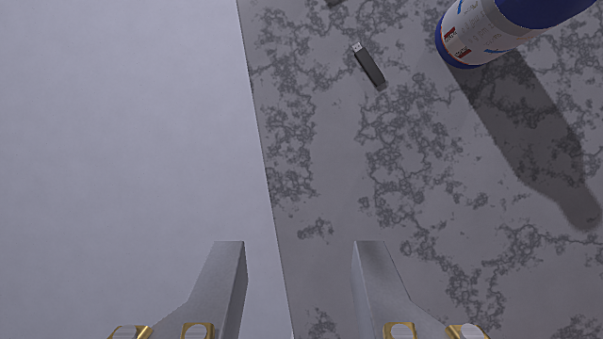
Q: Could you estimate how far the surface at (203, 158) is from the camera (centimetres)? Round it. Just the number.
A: 119
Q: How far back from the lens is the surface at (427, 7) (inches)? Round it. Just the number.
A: 12
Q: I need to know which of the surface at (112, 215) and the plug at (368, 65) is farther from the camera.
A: surface at (112, 215)
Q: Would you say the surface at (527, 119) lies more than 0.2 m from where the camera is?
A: Yes
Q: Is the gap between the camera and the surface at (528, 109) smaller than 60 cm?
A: Yes
